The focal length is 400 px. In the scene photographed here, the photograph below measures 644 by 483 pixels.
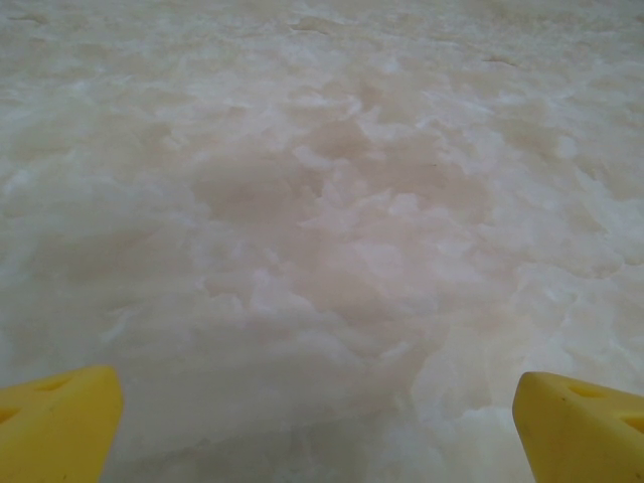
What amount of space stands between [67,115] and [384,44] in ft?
0.780

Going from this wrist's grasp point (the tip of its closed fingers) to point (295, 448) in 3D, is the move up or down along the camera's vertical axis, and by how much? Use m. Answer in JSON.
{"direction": "down", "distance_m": 0.041}

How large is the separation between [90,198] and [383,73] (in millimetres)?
218

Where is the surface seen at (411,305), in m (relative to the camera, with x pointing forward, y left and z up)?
(0.184, -0.044, -0.028)

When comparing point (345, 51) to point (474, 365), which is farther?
point (345, 51)

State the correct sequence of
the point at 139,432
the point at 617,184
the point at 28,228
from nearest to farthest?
1. the point at 139,432
2. the point at 28,228
3. the point at 617,184

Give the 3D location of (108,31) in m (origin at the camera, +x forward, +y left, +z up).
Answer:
(0.294, 0.156, 0.160)

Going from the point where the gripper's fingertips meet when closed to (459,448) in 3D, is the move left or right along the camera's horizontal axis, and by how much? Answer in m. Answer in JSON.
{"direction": "right", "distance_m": 0.054}

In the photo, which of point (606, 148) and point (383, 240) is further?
point (606, 148)

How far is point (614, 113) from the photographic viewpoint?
29.4cm

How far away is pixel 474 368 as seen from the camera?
0.169 meters

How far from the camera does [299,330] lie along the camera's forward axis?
0.172 metres

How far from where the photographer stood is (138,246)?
0.189 meters

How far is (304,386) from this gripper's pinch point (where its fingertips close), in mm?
69

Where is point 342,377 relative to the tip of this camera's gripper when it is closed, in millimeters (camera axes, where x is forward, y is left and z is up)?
(68, -10, -20)

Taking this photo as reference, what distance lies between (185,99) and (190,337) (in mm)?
165

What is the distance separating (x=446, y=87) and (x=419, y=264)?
165 mm

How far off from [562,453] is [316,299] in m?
0.116

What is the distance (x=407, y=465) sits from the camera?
0.145 m

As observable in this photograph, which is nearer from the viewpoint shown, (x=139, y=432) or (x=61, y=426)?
(x=61, y=426)

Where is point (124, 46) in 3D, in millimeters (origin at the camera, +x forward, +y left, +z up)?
(284, 139, 144)

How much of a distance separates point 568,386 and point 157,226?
17.9 cm

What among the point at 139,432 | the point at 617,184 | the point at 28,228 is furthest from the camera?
the point at 617,184

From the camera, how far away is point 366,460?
0.475ft

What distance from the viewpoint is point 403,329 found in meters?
0.177

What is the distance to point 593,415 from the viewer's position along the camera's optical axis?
0.070 m

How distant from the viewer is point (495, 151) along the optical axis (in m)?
0.255
